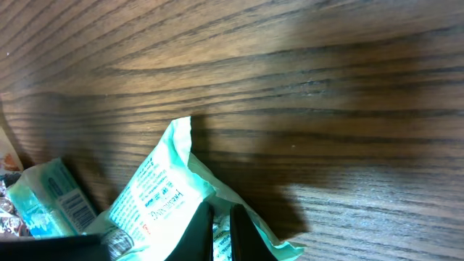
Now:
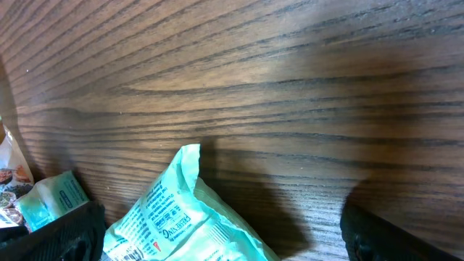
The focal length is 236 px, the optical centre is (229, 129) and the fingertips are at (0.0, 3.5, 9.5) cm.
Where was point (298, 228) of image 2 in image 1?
[291, 209]
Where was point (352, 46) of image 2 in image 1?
[346, 9]
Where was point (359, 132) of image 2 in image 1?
[352, 105]
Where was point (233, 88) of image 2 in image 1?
[221, 62]
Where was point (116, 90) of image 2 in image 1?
[100, 71]
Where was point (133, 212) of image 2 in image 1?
[123, 195]
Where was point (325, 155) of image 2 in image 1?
[317, 131]
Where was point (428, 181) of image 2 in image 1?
[425, 155]
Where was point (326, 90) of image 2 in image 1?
[318, 61]
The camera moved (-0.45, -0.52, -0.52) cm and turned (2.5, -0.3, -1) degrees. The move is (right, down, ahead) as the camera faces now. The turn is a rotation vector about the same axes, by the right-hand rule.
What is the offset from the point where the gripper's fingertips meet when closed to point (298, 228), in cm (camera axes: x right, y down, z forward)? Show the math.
Match in image 1: (291, 209)
Lens distortion: small
Corrected for the turn = (291, 209) rotated by (-2.5, 0.3, 1) degrees = (292, 222)
Disparity in x = 292 − 298 = -6 px, too small to triangulate
Estimated depth ≈ 10.9 cm
Right of the camera = (x − centre x) × depth / focal length = (298 − 229) × 10.9 / 236 = 3.2 cm
Down from the camera = (y − centre y) × depth / focal length = (228 − 129) × 10.9 / 236 = 4.6 cm
Offset = (right, down, depth) − fingertips = (3.2, 4.6, 10.9) − (0.0, 3.5, 9.5) = (3.2, 1.1, 1.4) cm
If I closed now, would that point be between the fingertips? maybe
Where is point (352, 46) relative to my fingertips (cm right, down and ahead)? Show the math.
Match in image 1: (346, 9)
Lens distortion: small
Corrected for the turn = (346, 9) rotated by (-2.5, 0.3, 1) degrees = (347, 23)
Disparity in y = 23 − 46 = -23 px
Pixels from centre = 23 − 129 = -106 px
Depth = (focal length × move down − pixels from centre × move ahead) / disparity = (236 × (-0.52) − (-106) × (-0.52)) / (-23) = (-122.72 − 55.12) / (-23) = -177.84 / (-23) = 7.7 cm
Right of the camera = (x − centre x) × depth / focal length = (352 − 229) × 7.7 / 236 = 4.0 cm
Down from the camera = (y − centre y) × depth / focal length = (46 − 129) × 7.7 / 236 = -2.7 cm
Offset = (right, down, depth) − fingertips = (4.0, -2.7, 7.7) − (0.0, 3.5, 9.5) = (4.0, -6.2, -1.8) cm
If I closed now, would that point be between the fingertips? no
